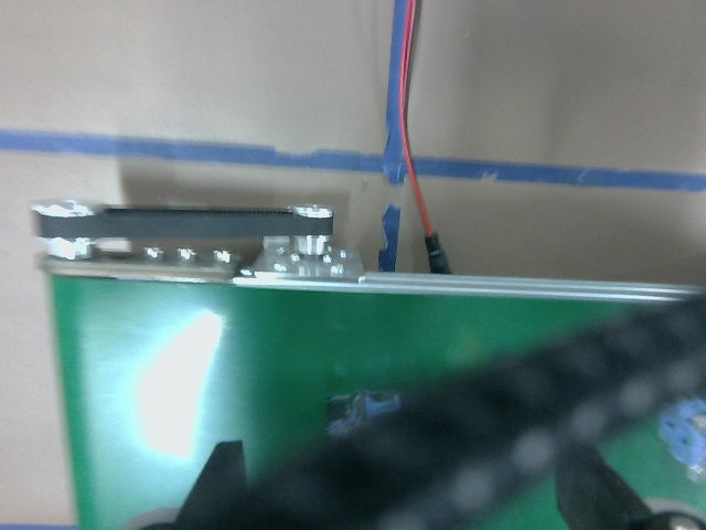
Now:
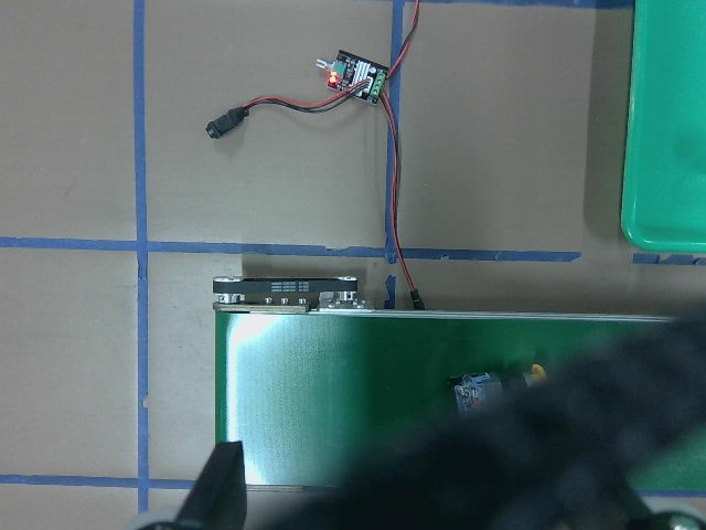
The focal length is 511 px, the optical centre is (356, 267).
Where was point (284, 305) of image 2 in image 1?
[184, 265]
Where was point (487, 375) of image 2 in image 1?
hidden
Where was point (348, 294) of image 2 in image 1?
[314, 240]
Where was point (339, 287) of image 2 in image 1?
[298, 228]
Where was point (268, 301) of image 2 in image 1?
[155, 256]
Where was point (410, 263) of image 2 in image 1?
[429, 185]
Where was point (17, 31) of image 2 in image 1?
out of view
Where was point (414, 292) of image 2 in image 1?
[431, 237]
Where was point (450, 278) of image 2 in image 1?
[496, 215]
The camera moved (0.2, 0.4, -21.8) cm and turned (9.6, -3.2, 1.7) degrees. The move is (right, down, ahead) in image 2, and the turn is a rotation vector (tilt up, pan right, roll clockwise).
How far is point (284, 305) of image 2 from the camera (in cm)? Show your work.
Same point in image 1: (184, 265)
Lens distortion: small
With the camera's turn undone = (184, 265) rotated by (-9.6, 3.2, -1.7) degrees = (214, 355)
Shift in x = 214 - 284 = -70 px
Pixels from centre = 214 - 356 = -142 px
Depth = (focal length * move right - pixels from centre * move ahead) / shift = (511 * 0.2 - (-142) * (-21.8)) / (-70) = (102.2 - 3095.6) / (-70) = -2993.4 / (-70) = 42.8 cm
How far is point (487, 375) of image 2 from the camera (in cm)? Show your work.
Same point in image 1: hidden, so can't triangulate
Depth ≈ 43.4 cm
